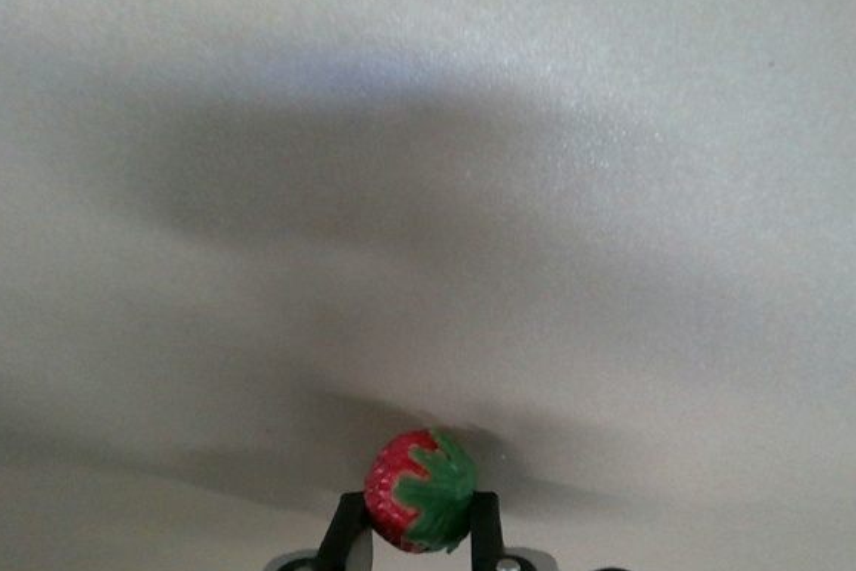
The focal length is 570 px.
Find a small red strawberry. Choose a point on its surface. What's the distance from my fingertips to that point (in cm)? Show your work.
Where the fingertips would meet: pixel (421, 533), depth: about 16.4 cm
Small red strawberry: pixel (420, 481), depth: about 14.0 cm
Ahead = object depth - fingertip depth = 14.0 - 16.4 = -2.4 cm
Right of the fingertips: about 0.1 cm
Down from the fingertips: about -2.1 cm
Straight-line distance = sqrt(ahead^2 + right^2 + down^2) = sqrt((-2.4)^2 + 0.1^2 + (-2.1)^2) = 3.2 cm
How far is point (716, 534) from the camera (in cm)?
16.3
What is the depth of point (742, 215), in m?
0.14
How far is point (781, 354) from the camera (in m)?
0.15
